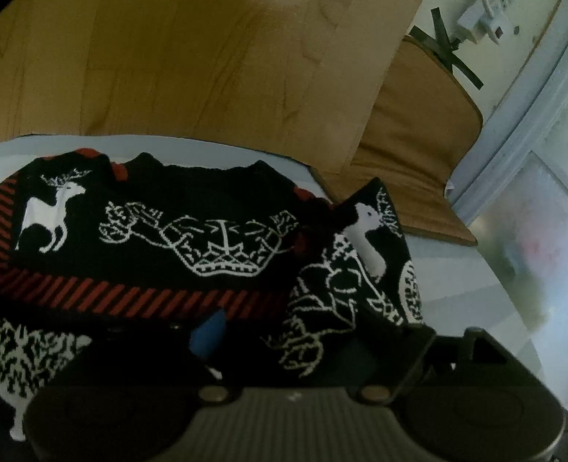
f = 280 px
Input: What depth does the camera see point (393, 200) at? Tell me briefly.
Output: Depth: 0.374 metres.
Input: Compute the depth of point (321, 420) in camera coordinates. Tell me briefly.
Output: I'd estimate 0.052 metres.
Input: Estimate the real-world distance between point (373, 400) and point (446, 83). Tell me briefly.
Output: Roughly 0.472 metres in a straight line.
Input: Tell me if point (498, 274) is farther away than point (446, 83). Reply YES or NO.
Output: YES
